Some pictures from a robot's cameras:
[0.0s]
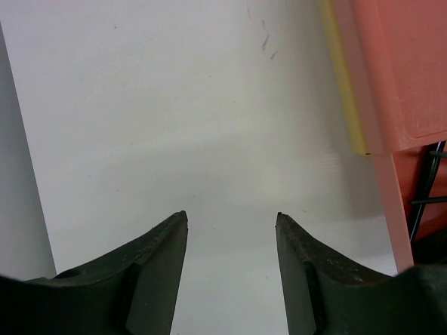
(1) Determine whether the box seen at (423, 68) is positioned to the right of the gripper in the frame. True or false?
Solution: True.
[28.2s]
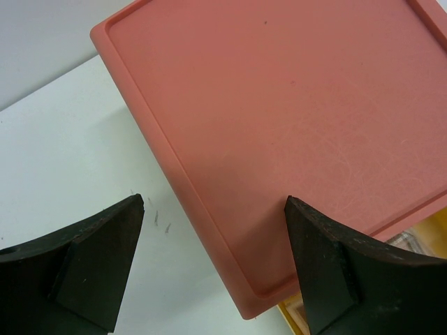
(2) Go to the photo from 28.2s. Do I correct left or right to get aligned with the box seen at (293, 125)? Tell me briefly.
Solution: The answer is right.
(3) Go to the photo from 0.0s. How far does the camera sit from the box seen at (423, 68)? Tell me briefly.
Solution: 18cm from the camera.
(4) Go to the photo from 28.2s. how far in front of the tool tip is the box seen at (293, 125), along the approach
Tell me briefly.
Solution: 4cm in the pointing direction.
